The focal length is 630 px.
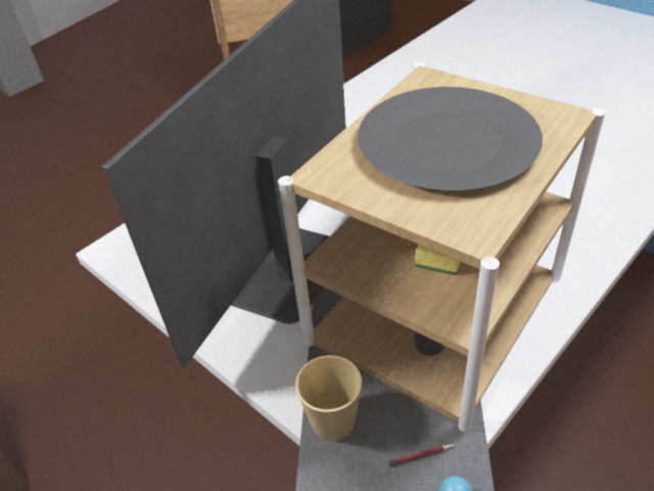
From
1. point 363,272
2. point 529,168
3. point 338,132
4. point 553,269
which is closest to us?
point 529,168

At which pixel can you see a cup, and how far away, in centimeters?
[329, 392], 93.1 centimeters

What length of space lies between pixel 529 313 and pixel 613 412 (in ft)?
3.176

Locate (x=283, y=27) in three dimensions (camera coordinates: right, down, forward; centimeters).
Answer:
(-6.4, -32.2, 92.9)

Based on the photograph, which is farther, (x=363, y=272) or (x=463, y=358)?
(x=463, y=358)

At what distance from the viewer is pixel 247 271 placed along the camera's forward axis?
3.349ft

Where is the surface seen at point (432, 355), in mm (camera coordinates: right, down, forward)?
(165, 171, 980)

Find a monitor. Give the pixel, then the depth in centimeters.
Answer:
[230, 174], 89.6 centimeters

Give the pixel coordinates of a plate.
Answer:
(450, 138)

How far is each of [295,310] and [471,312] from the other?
34.5cm

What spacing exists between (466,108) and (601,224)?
18.49 inches

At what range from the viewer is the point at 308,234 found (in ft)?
3.976

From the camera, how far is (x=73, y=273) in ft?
7.715

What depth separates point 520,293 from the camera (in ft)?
3.479

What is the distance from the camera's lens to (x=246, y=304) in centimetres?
109.4

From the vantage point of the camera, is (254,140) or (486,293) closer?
(486,293)

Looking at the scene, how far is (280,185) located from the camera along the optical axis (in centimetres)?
80.3

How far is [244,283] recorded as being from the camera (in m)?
1.022

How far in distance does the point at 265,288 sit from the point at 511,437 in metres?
1.001

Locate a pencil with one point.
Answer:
(418, 454)

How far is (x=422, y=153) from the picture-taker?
820 millimetres
